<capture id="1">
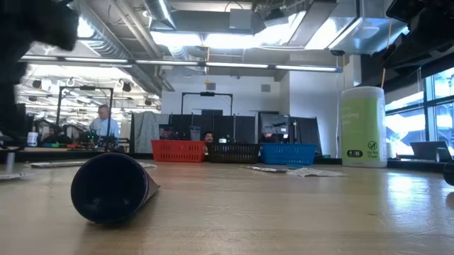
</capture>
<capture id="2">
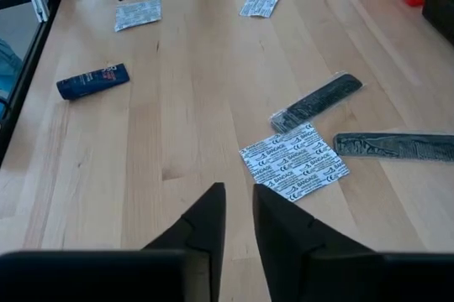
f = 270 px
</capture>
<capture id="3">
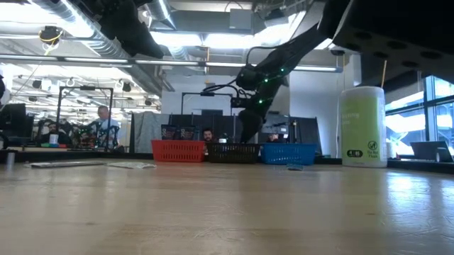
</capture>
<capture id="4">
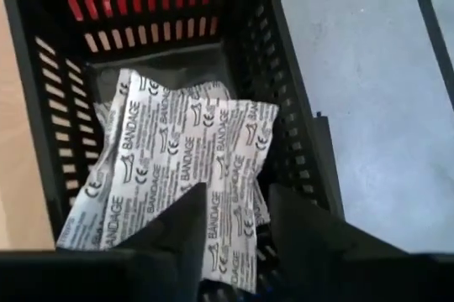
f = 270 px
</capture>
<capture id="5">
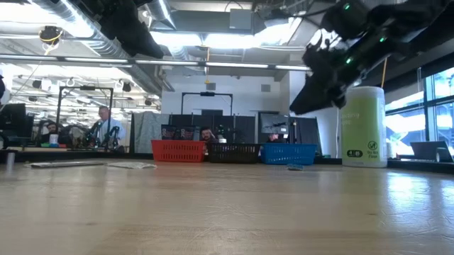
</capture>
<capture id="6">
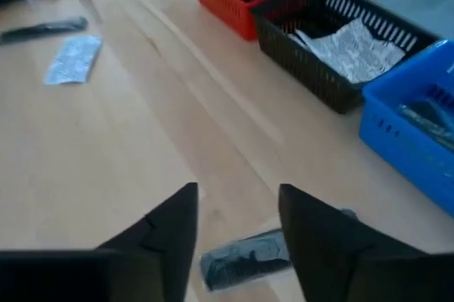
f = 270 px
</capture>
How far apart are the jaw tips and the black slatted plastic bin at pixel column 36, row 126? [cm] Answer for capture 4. 8.3 cm
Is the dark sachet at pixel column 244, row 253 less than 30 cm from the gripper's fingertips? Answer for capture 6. Yes
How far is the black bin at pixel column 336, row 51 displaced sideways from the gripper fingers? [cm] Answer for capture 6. 12.6 cm right
